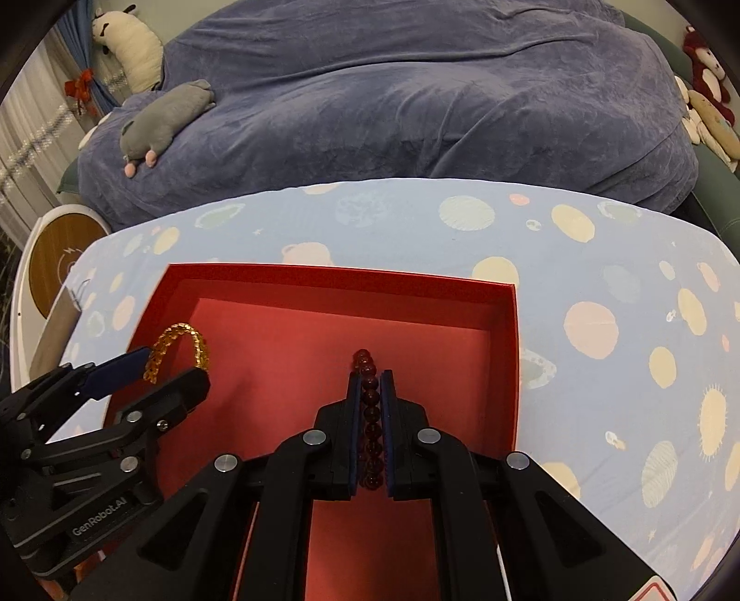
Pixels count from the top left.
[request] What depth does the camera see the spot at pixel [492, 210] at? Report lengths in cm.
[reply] ~22.3 cm
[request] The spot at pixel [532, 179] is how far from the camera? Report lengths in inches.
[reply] ~23.0 in
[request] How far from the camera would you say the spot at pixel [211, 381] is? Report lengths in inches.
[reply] ~7.2 in
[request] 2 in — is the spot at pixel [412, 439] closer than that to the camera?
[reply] No
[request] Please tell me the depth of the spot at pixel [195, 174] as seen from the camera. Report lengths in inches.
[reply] ~25.8 in
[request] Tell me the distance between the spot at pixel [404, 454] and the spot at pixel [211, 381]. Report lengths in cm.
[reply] ~16.8 cm
